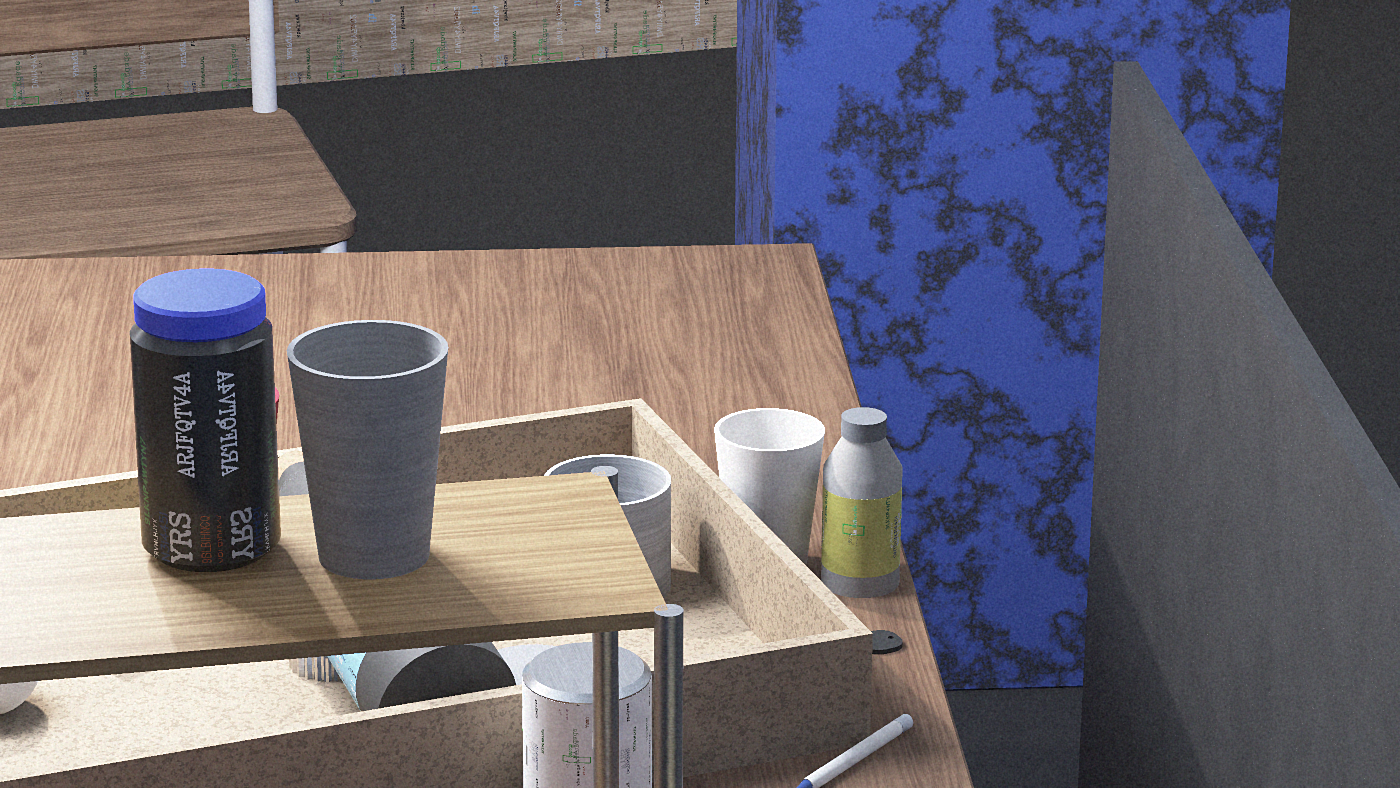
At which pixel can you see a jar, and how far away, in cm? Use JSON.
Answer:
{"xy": [205, 420], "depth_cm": 171.2}

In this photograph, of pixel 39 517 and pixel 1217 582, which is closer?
pixel 39 517

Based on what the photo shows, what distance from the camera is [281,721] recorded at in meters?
2.286

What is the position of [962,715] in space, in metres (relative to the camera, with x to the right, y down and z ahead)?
(0.275, 0.336, 3.868)

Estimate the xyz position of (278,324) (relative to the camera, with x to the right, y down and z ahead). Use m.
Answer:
(-0.333, -0.055, 2.920)

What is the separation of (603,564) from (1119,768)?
1.438 metres

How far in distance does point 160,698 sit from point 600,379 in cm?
60.2

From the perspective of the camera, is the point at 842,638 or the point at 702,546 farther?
the point at 702,546

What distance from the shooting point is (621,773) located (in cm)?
210.9

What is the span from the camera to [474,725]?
216.1 centimetres

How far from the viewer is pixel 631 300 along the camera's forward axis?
2.974m

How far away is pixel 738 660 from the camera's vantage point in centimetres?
221.2

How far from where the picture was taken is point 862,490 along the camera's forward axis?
2.431 m

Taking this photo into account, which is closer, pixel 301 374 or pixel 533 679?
pixel 301 374

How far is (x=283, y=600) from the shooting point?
5.642 feet

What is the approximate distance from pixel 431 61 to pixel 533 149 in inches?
16.73

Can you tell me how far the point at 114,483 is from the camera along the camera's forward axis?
244.9 centimetres

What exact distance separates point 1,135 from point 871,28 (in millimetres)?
1100

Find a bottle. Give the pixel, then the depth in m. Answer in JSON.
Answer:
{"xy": [861, 509], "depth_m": 2.437}
